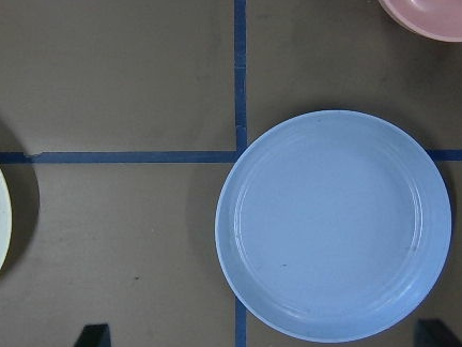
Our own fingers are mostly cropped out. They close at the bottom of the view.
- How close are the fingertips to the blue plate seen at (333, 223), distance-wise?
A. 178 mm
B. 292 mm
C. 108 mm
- B.
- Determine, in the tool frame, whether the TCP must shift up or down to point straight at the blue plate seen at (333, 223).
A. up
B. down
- B.
